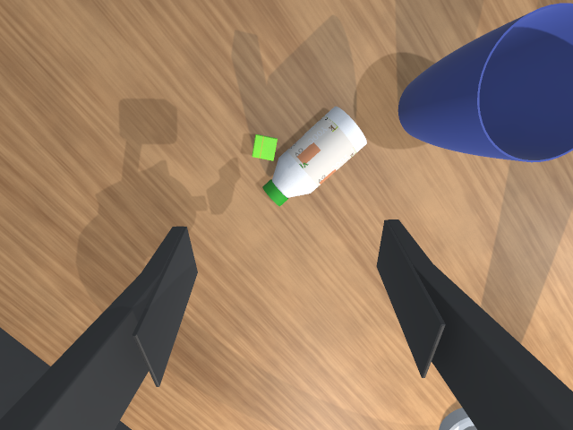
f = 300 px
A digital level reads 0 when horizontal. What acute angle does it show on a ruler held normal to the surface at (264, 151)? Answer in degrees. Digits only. 90
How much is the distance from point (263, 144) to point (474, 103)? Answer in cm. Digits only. 18
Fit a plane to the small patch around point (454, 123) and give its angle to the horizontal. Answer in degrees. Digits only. 89
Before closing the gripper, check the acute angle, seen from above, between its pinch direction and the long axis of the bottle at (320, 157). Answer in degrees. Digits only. 40
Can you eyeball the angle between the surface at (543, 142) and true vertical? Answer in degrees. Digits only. 1
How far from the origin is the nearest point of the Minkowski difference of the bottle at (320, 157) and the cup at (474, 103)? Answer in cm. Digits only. 5
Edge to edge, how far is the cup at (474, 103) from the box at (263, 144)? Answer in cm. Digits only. 14
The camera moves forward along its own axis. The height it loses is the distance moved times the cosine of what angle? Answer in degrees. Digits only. 15
